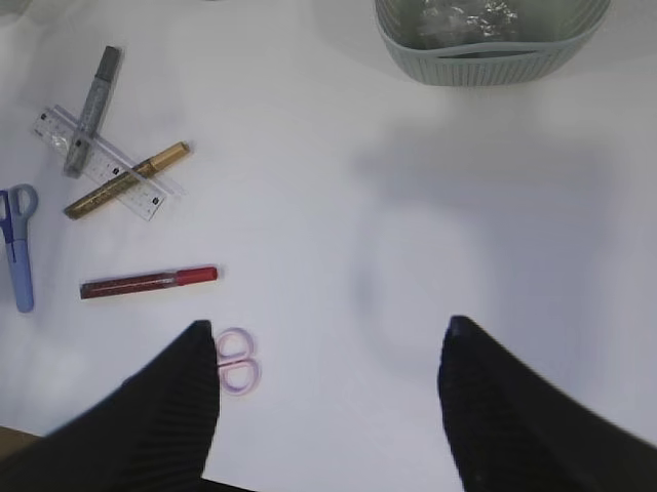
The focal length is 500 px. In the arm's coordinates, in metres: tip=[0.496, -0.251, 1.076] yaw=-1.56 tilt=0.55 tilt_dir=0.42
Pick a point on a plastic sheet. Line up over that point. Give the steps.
Plastic sheet: at (462, 18)
Where the gripper would land: (404, 282)
Offset right in the image ~ 0.049 m
Offset up in the image ~ 0.207 m
Image right, in the arm's axes = (cos(yaw), sin(yaw)) = (cos(-1.56), sin(-1.56)) = (0.011, -1.000)
Image up, in the arm's axes = (-sin(yaw), cos(yaw)) = (1.000, 0.011)
Move = offset right * image right + offset up * image up = 0.049 * (0.011, -1.000) + 0.207 * (1.000, 0.011) = (0.208, -0.047) m
New position = tip + move = (0.496, -0.251) + (0.208, -0.047) = (0.704, -0.298) m
Distance to move = sqrt(0.208**2 + (-0.047)**2) = 0.213 m
Lined up before the move (within 0.02 m)? 0.213 >= 0.02, so no
